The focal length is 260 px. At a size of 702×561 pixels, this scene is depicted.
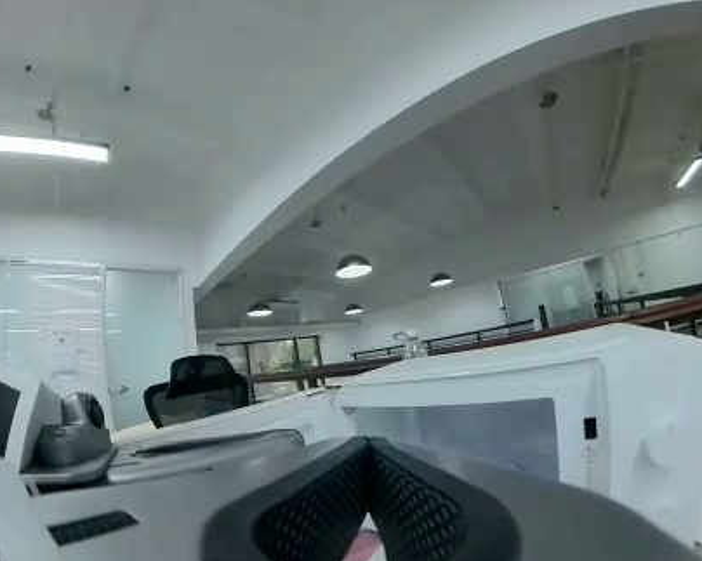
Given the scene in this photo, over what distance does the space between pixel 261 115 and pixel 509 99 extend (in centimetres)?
212.8

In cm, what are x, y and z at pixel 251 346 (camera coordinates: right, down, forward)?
(-195.2, 124.6, 485.4)

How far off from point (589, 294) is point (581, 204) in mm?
1566

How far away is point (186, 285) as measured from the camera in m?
2.93

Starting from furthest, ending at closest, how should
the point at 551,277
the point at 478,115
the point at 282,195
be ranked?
the point at 551,277
the point at 478,115
the point at 282,195

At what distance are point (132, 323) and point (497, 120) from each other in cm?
421.2

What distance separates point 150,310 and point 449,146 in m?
3.65

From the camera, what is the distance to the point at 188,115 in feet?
6.20

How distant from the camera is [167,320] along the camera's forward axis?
268.2 cm

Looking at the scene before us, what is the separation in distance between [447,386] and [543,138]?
329.5 cm

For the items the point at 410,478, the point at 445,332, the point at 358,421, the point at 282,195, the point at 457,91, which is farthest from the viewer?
the point at 445,332

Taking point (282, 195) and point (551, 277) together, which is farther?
point (551, 277)

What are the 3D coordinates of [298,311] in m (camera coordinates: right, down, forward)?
(-1.064, 0.614, 5.189)

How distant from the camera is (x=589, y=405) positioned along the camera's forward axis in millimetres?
166

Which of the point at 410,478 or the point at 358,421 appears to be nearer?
the point at 410,478

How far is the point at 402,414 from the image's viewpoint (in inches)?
19.57

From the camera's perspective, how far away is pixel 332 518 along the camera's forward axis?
7.0cm

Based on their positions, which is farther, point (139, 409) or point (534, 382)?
point (139, 409)

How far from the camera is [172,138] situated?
2.04 metres

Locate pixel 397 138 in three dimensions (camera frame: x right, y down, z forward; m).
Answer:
(0.241, -0.790, 1.364)

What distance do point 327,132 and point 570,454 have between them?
180.3 centimetres

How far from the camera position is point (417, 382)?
282mm

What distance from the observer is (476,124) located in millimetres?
2218
